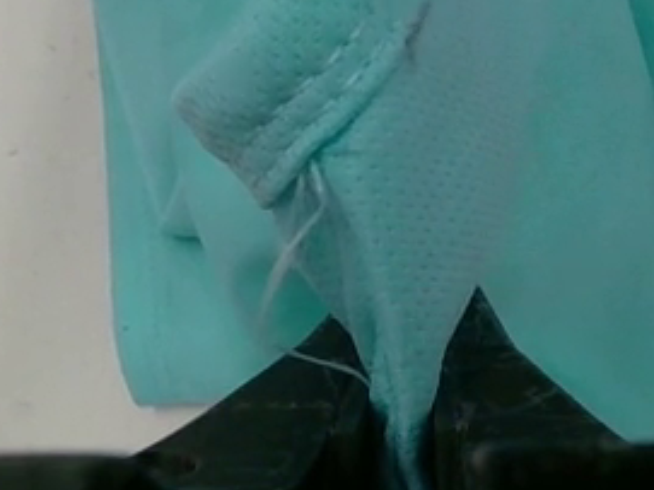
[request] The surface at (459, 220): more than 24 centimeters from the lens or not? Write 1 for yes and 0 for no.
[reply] 0
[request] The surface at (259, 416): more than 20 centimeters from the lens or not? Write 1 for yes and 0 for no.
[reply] 0
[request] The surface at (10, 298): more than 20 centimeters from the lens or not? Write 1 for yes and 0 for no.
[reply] 1
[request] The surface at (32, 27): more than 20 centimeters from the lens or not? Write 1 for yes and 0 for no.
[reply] 1
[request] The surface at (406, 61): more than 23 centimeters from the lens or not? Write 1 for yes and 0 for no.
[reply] 0
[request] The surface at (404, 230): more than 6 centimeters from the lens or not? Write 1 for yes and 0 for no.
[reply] 1
